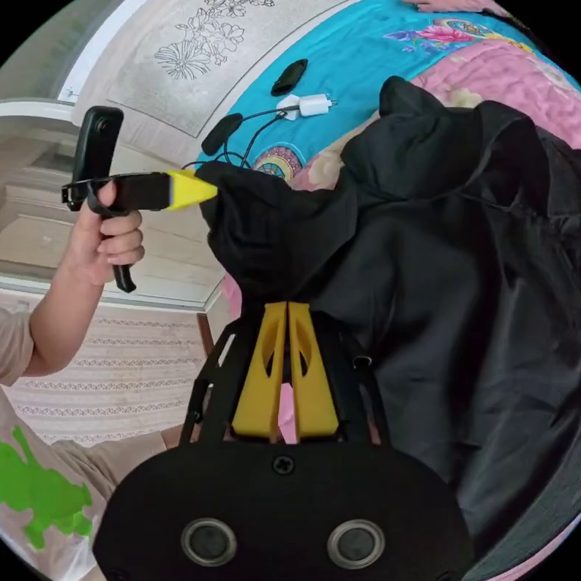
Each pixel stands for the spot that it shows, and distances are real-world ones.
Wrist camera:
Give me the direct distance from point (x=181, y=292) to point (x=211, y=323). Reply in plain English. It's about 0.38m.
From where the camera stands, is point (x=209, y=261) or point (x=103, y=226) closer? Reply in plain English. That's point (x=103, y=226).
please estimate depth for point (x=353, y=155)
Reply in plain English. The depth is 0.20m.
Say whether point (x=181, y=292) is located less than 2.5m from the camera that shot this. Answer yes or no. yes
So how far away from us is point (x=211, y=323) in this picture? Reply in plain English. It's 1.67m away.
